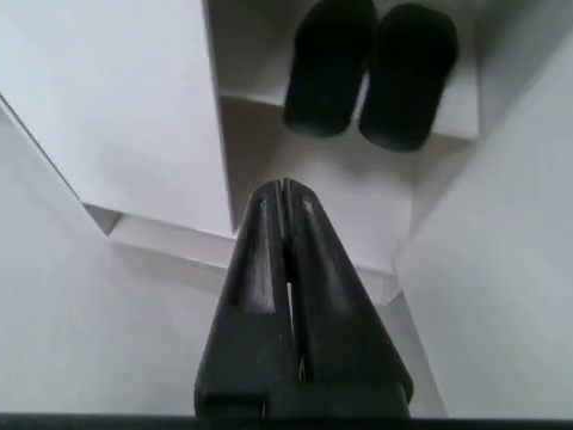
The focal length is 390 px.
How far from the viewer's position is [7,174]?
830mm

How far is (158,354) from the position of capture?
648mm

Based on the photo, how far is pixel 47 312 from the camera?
26.76 inches

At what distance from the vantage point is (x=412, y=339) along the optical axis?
2.217 feet

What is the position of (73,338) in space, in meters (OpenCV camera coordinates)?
(-0.376, 0.219, 0.659)

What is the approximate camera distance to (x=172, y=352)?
0.649 m

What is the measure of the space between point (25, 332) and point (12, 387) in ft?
0.297

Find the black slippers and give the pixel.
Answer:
(327,66)

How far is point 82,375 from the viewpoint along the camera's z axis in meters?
0.633

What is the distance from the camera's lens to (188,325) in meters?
0.672

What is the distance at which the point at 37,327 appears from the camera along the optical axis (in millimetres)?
664

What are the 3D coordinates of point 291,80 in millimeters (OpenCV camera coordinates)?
(5, -152, 444)
